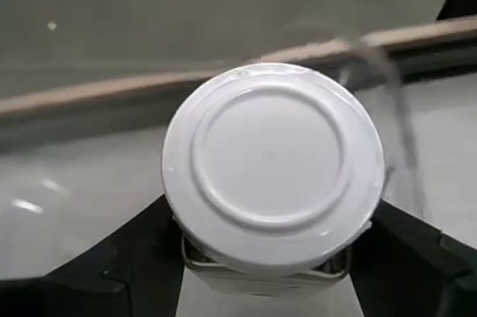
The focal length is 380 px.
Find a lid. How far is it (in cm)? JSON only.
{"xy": [274, 161], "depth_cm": 7.5}
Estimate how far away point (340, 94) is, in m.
0.081
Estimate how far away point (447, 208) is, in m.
0.198
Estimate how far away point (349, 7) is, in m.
1.137
